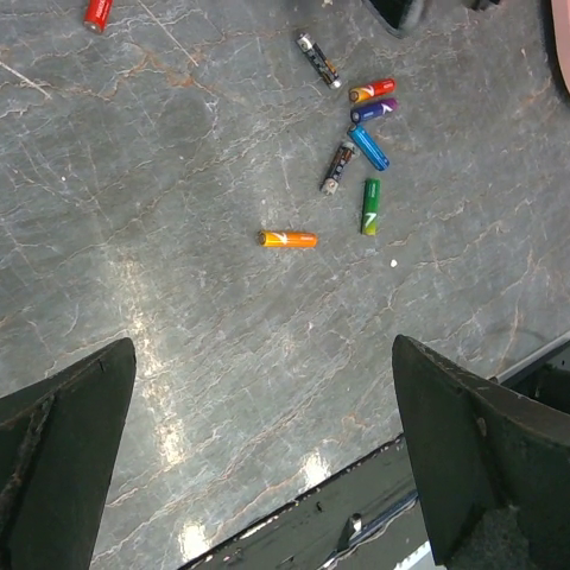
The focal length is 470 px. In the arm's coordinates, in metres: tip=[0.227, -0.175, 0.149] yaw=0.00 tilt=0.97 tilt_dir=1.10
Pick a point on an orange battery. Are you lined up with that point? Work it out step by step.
Orange battery: pixel (267, 238)
Going straight down, the gripper lands at: (127, 312)
Offset right in the picture ≈ 0.090 m
Offset up in the picture ≈ 0.044 m
Picture right, in the arm's axes = (cos(yaw), sin(yaw)) = (cos(0.00), sin(0.00)) = (1.000, 0.000)
Picture up, in the arm's axes = (-sin(yaw), cos(yaw)) = (0.000, 1.000)
Move = offset right × picture right + offset up × picture up = 0.090 × (1.000, 0.000) + 0.044 × (0.000, 1.000) = (0.090, 0.044) m
New position = tip + move = (0.227, -0.175) + (0.090, 0.044) = (0.317, -0.131) m
Distance to move = √(0.090² + 0.044²) = 0.100 m
Lined up (within 0.02 m)? 0.100 ≥ 0.02, so no
